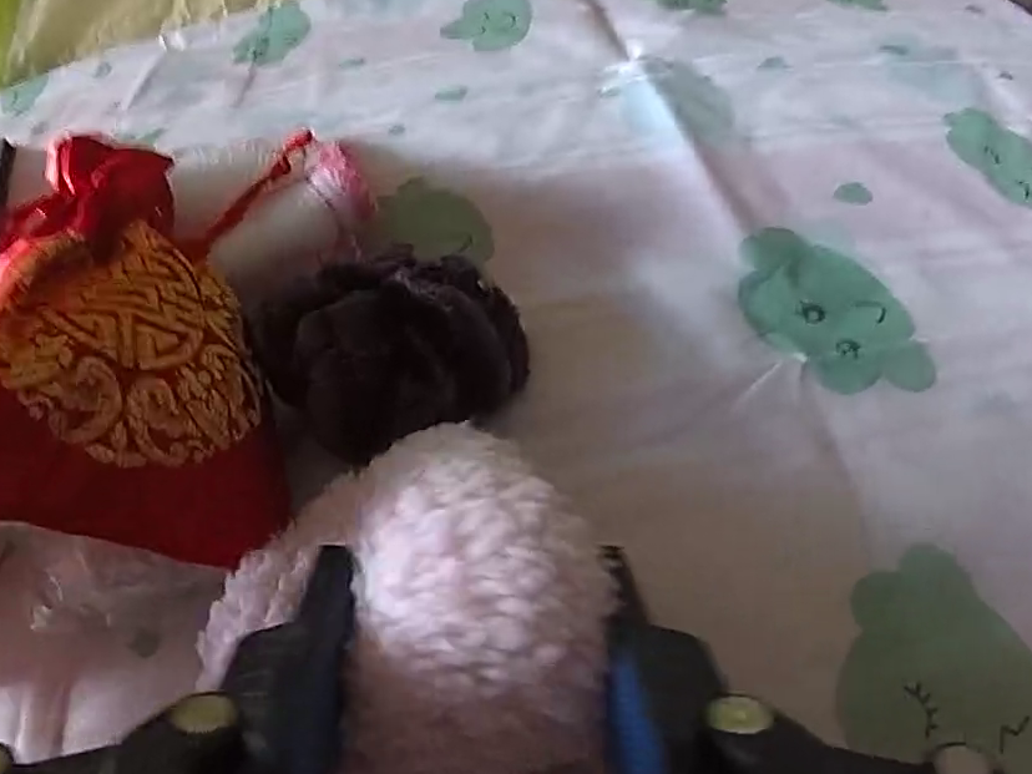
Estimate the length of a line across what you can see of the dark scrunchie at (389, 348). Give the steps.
Actual size ≈ 5.4 cm
Opposite edges: (275, 393), (507, 298)
Apparent size = √((507 - 275)² + (393 - 298)²) = 251 px
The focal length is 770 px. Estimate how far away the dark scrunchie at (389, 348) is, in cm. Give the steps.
Depth = focal length · actual size / apparent size = 770 · 5.4 / 251 = 16.6 cm
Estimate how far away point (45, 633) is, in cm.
15.0
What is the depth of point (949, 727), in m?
0.11
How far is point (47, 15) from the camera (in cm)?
39.2
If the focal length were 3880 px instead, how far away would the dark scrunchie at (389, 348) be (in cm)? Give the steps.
Depth = focal length · actual size / apparent size = 3880 · 5.4 / 251 = 83.5 cm
